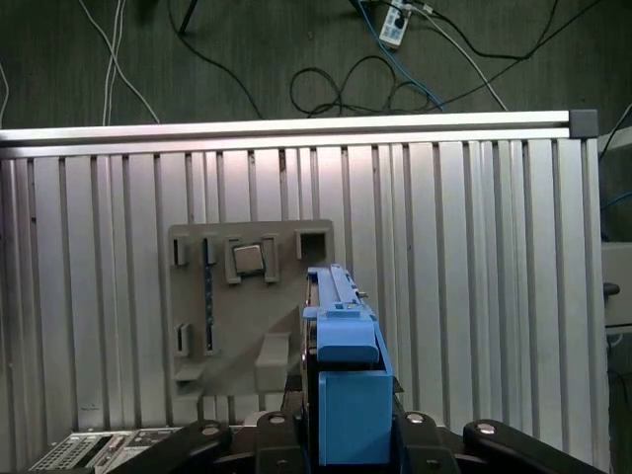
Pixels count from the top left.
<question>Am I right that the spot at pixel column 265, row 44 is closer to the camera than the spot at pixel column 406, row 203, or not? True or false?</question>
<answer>False</answer>
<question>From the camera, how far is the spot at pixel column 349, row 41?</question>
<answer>Looks like 135 cm.</answer>
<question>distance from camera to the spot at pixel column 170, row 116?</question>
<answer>It's about 133 cm away.</answer>
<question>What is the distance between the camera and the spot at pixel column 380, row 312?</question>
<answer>It's 51 cm away.</answer>
